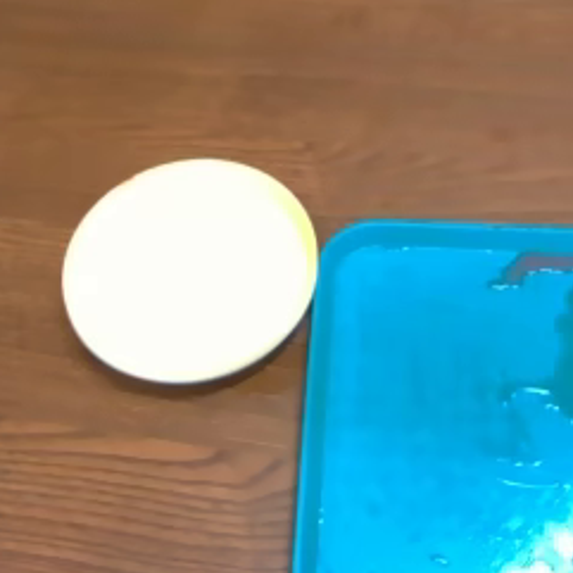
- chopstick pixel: No chopstick in this image
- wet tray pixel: (398, 357)
